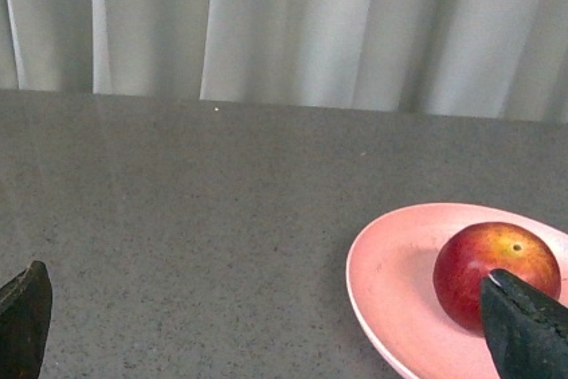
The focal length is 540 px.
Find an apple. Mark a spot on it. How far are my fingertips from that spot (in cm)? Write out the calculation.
Where the fingertips would meet: at (258, 286), depth ≈ 10.2 cm
Apple: at (485, 246), depth ≈ 36.4 cm
Forward = object depth - fingertip depth = 36.4 - 10.2 = 26.2 cm
Right of the fingertips ≈ 17.8 cm
Down from the fingertips ≈ 2.9 cm
Distance = sqrt(forward^2 + right^2 + down^2) = sqrt(26.2^2 + 17.8^2 + 2.9^2) = 31.8 cm
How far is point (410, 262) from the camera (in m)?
0.45
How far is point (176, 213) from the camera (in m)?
0.52
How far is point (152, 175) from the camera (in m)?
0.57
